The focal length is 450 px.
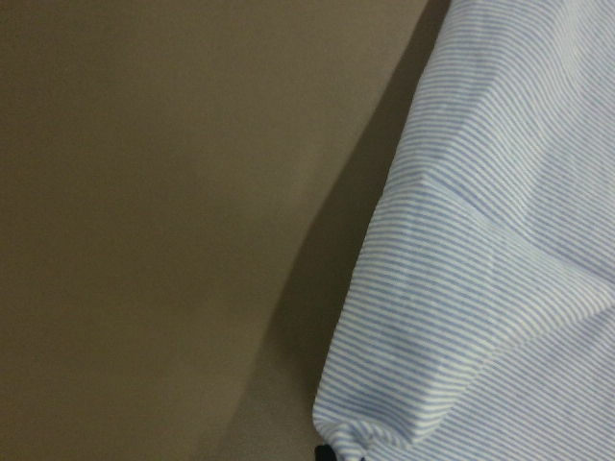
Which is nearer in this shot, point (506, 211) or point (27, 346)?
point (27, 346)

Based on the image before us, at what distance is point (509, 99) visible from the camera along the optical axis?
19.2cm

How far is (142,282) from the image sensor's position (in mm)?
173

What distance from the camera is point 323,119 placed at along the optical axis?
0.189m

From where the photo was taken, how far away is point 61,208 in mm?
165

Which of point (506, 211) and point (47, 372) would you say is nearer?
point (47, 372)

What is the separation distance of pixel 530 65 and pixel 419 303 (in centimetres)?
11.9

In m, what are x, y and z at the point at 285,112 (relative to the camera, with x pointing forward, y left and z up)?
(0.185, 0.009, 0.050)

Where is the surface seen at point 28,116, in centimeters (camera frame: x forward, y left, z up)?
(16.2, 10.2, 4.2)

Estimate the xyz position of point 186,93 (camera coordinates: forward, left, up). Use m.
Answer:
(0.175, 0.047, 0.055)

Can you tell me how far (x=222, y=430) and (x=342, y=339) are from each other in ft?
0.206

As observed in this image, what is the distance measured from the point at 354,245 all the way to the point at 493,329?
65 millimetres

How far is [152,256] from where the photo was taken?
6.82 inches

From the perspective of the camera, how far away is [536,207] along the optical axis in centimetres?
20.2

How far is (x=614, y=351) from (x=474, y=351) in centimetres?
9.2

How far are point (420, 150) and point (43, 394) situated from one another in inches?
6.82

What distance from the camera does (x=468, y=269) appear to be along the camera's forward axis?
178 millimetres

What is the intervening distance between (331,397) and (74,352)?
9.7cm

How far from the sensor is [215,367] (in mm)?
180

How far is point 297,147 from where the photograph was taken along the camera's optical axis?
0.611 feet
